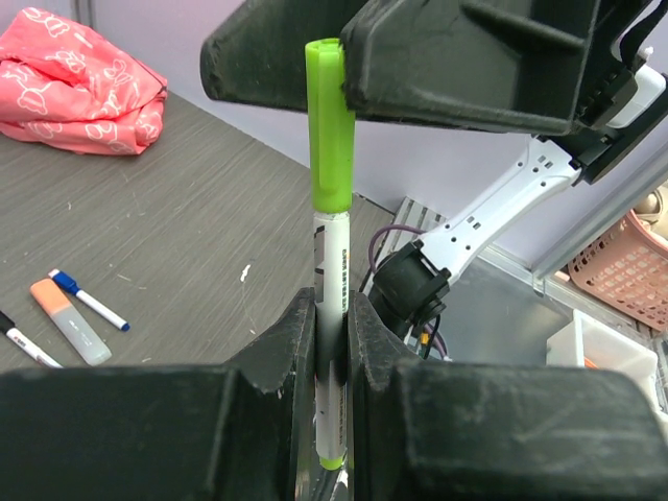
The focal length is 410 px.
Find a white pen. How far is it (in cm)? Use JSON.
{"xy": [64, 281], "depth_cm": 45.7}
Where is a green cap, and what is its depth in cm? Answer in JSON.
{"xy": [330, 119], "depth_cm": 9.3}
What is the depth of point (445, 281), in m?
0.459
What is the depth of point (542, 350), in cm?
66.5
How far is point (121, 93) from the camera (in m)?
0.619
